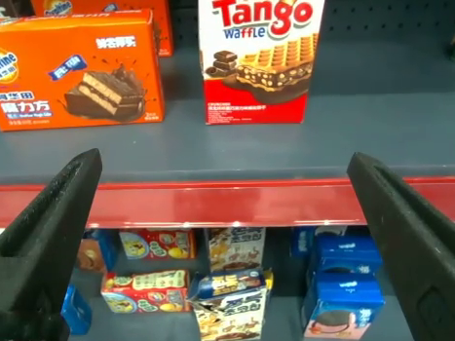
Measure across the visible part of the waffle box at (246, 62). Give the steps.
Physical size ≈ 9.9 cm
Opposite edges: (201, 62), (314, 62)
Apparent size = 314 - 201 = 113 px
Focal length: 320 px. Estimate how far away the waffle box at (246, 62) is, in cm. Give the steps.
Distance = focal length * physical size / apparent size = 320 * 9.9 / 113 = 28.0 cm
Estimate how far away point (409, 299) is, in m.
0.087
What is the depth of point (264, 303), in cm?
49.5
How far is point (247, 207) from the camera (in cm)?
27.7
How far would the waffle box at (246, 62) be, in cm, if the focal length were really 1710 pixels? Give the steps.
Distance = focal length * physical size / apparent size = 1710 * 9.9 / 113 = 149.8 cm
